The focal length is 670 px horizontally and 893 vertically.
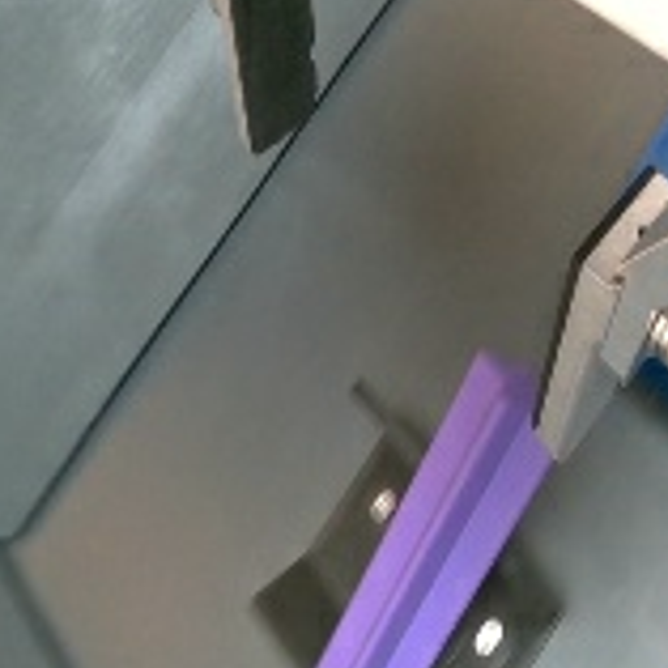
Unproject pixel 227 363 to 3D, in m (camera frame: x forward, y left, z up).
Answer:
(0.424, 0.066, -0.014)

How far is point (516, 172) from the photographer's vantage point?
388mm

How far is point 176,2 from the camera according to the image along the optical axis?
41.1 centimetres

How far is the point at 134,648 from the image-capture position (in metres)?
0.402

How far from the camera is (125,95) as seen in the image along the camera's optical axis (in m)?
0.413

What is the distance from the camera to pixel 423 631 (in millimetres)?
279

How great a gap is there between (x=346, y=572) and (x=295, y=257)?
152 mm

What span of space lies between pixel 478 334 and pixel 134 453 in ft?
0.742

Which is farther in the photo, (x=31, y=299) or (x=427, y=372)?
(x=31, y=299)

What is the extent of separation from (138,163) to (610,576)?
0.326 meters

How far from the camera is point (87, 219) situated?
42.0cm

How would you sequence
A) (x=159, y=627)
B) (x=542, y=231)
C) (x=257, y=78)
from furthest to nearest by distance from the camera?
(x=159, y=627) → (x=542, y=231) → (x=257, y=78)

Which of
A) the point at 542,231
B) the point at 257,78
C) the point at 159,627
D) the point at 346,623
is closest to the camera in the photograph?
the point at 257,78

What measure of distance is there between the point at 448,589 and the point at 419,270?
164 millimetres

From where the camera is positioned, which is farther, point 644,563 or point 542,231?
point 542,231

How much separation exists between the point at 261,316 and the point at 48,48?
169 mm

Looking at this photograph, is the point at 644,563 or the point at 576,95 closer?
the point at 644,563

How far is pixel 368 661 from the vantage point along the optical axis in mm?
284

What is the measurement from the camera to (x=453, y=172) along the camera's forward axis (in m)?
0.401

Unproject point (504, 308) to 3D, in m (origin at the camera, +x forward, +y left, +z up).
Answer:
(0.372, -0.097, 0.011)

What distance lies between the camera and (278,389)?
1.339ft

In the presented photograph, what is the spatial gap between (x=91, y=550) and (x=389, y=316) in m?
0.221

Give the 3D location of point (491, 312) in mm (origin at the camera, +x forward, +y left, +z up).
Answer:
(374, -90, 9)
